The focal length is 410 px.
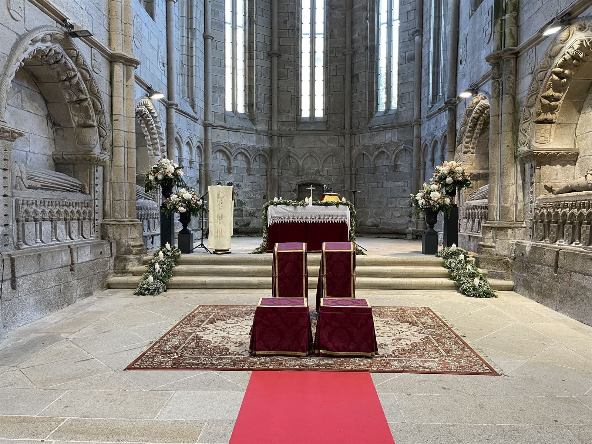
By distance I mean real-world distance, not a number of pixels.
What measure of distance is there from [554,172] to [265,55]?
1146 cm

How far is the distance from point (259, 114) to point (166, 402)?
13484 mm

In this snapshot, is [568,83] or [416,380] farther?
[568,83]

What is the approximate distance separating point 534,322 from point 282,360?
11.2ft

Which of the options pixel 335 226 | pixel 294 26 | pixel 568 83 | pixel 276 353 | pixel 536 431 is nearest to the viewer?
pixel 536 431

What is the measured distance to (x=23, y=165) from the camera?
5.66m

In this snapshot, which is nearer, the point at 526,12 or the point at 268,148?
the point at 526,12

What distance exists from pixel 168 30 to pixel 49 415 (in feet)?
34.7

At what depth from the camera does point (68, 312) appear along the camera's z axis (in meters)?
5.66

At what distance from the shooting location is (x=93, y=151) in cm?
708

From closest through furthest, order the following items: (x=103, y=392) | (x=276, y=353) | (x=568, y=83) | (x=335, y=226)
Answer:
(x=103, y=392) < (x=276, y=353) < (x=568, y=83) < (x=335, y=226)

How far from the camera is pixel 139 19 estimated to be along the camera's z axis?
8.92m

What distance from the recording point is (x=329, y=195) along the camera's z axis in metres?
9.27

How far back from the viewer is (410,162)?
13.8 meters

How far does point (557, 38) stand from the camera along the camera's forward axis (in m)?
6.11

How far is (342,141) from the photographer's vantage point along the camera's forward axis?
604 inches

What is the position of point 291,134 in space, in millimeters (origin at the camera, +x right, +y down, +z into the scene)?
(-188, -3274, 15523)

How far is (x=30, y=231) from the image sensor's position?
5629mm

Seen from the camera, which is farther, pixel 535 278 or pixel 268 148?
pixel 268 148

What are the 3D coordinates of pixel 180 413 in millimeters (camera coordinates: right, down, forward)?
(-797, 1322, 2848)

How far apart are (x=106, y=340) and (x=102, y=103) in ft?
15.0

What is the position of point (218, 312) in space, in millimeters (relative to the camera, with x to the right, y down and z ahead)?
(-1050, 1226, 5598)

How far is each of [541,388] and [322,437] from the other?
193cm
